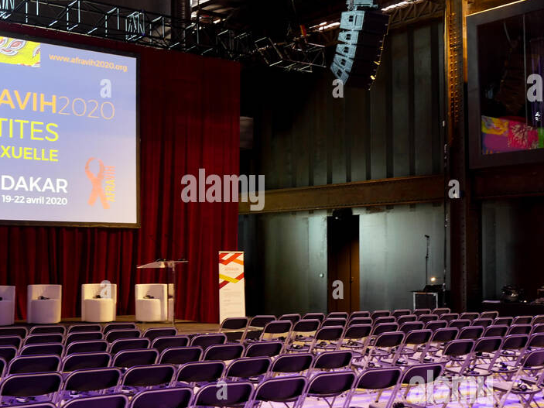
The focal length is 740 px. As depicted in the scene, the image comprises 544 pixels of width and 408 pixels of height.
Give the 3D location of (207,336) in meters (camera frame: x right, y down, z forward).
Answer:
(-0.66, 1.36, 7.57)

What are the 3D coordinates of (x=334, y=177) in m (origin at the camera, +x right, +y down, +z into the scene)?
(1.46, -0.61, 17.65)

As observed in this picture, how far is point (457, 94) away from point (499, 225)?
2748 mm

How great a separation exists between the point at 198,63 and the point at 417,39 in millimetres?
4826

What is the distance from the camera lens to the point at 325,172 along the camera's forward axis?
17.8 m

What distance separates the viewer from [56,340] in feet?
24.1

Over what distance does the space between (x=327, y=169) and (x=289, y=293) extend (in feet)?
10.6

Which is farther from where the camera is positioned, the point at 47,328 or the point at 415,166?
the point at 415,166

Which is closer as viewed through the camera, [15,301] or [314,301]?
[15,301]

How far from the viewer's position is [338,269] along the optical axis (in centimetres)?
1776

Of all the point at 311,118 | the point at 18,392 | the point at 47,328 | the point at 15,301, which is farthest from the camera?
the point at 311,118

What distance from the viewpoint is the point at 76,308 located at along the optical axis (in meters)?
13.3

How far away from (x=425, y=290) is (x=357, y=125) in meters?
4.32

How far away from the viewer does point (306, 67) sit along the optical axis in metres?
17.5

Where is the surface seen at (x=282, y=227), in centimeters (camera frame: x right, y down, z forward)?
(27, 60, 1897)

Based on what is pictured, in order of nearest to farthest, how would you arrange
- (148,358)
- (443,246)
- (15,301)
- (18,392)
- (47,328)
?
(18,392)
(148,358)
(47,328)
(15,301)
(443,246)

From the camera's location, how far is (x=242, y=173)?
787 inches

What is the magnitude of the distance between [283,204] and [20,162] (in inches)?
326

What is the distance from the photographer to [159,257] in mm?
14161

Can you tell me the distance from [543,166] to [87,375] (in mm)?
11058

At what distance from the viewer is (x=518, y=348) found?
745cm

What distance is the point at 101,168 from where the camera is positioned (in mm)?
12701

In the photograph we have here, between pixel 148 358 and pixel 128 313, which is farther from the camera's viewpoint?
pixel 128 313
